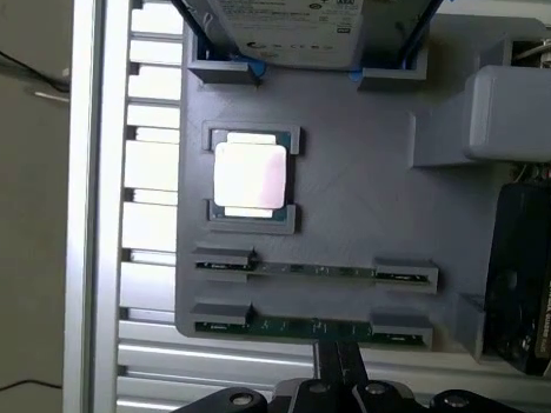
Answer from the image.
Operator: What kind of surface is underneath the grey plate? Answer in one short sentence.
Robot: The grey plate is on a surface of silver metal profiles with grooves.
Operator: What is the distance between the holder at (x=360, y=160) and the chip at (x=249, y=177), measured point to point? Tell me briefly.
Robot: Around 69 millimetres.
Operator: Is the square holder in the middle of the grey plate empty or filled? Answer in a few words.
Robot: Filled, with a processor chip
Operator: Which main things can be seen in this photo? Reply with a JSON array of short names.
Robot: ["processor chip", "memory sticks", "drive with a label", "grey holder plate", "metal rails", "black gripper"]
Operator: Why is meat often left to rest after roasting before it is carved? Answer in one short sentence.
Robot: Resting helps the meat keep more of its juices when it is cut.
